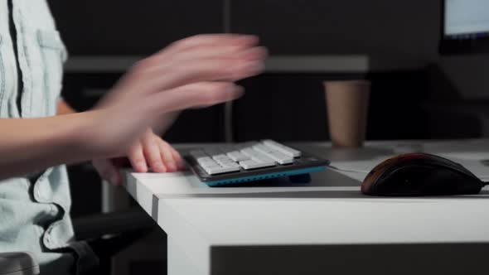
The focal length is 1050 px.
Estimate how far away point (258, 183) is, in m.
1.27
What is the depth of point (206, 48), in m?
1.07
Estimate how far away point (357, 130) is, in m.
1.75
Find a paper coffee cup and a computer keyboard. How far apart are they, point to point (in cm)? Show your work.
Paper coffee cup: pixel (347, 111), depth: about 174.8 cm
Computer keyboard: pixel (250, 161), depth: about 127.7 cm
Gap in the image plane: about 18.0 cm
Depth gap = 174.8 - 127.7 = 47.1 cm
Total distance = sqrt(gap in the image plane^2 + depth gap^2) = sqrt(18.0^2 + 47.1^2) = 50.4 cm
